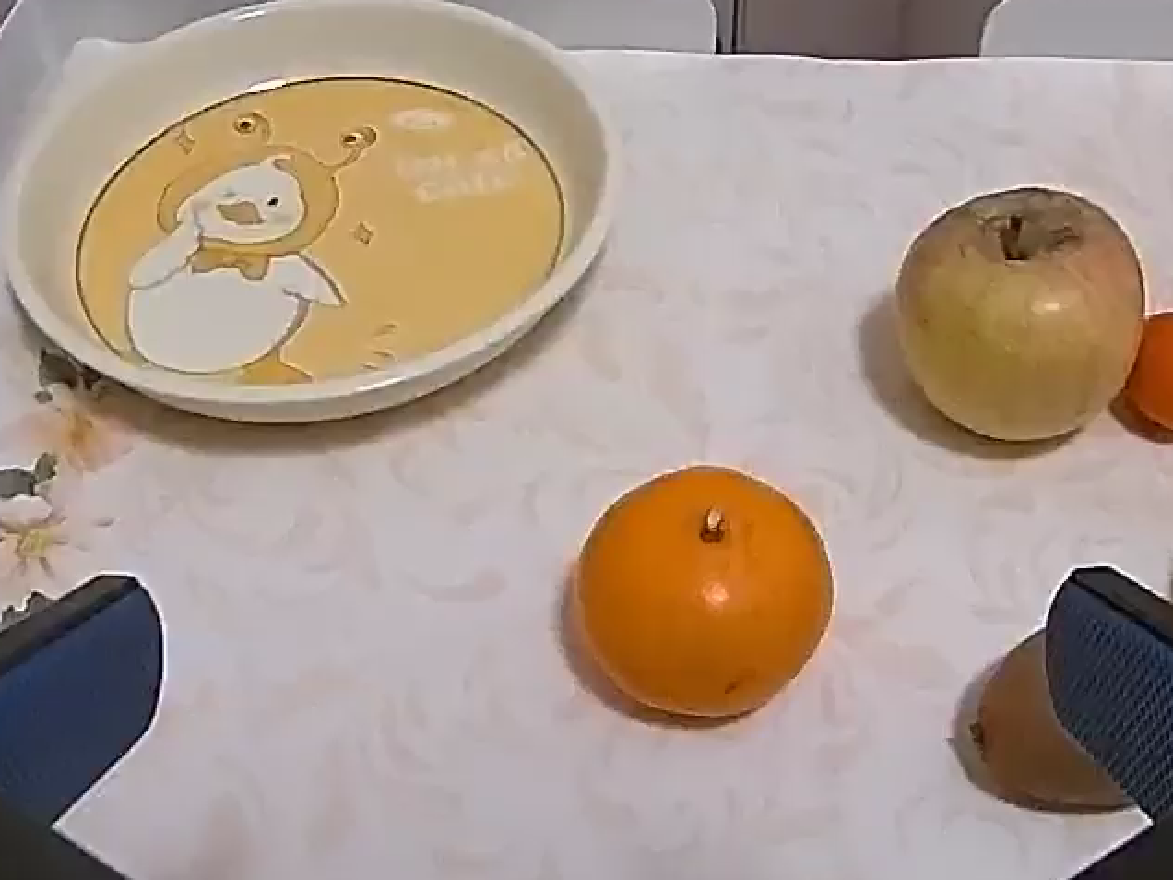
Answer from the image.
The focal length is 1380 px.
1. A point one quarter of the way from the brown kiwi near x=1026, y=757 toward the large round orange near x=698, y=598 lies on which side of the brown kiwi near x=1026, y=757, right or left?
Left
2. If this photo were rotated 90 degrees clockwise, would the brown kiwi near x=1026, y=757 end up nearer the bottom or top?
Bottom
